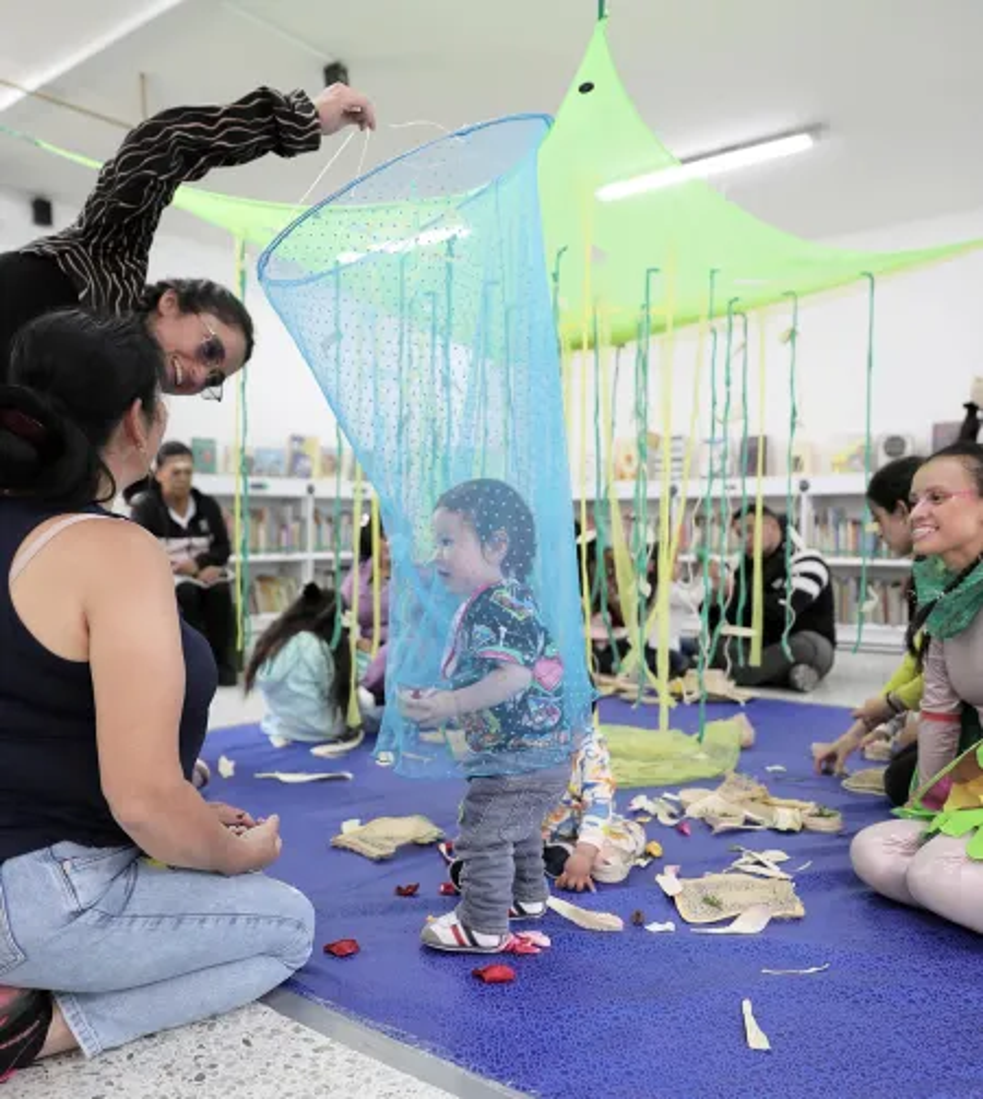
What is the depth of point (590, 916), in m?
1.653
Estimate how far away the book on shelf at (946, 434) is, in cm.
565.6
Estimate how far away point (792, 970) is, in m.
1.451
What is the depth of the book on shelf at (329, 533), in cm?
659.4
